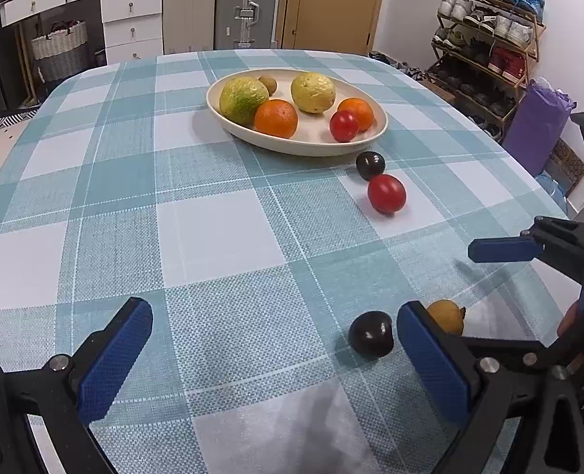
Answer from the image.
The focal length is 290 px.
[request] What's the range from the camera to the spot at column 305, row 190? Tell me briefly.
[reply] Maybe 0.230 meters.
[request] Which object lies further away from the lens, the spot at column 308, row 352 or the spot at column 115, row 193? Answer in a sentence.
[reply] The spot at column 115, row 193 is more distant.
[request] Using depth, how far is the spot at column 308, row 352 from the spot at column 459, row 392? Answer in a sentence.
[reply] It comes to 0.094 meters.
